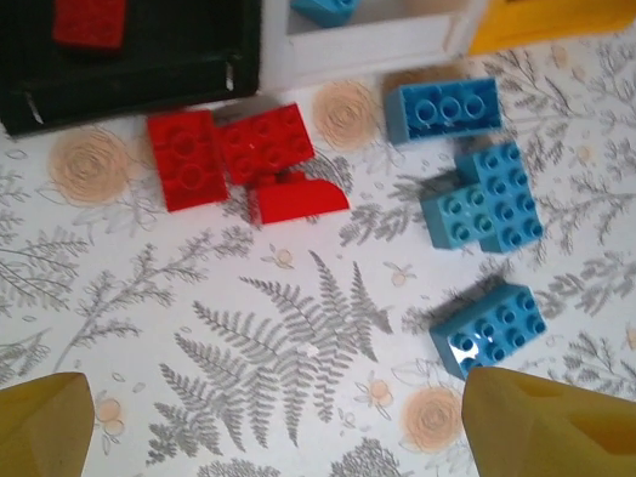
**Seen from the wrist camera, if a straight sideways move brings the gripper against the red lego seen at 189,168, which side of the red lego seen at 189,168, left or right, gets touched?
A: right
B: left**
A

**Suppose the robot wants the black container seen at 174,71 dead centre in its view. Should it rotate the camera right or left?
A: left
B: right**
A

